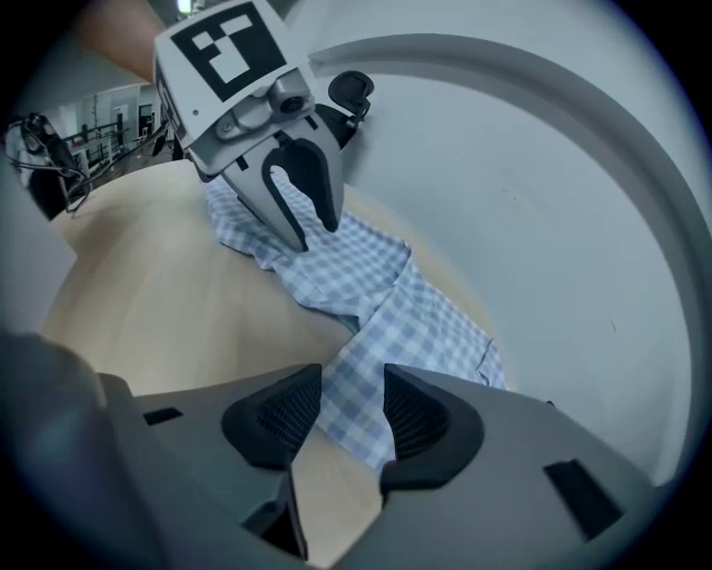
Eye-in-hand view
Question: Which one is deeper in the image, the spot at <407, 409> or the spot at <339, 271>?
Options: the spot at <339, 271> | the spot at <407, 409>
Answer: the spot at <339, 271>

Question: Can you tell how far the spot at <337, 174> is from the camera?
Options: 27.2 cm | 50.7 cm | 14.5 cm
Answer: 14.5 cm

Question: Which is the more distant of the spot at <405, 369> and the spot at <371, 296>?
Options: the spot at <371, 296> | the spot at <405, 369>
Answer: the spot at <371, 296>

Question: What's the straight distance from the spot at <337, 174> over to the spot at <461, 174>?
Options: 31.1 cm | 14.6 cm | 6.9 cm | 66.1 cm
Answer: 66.1 cm

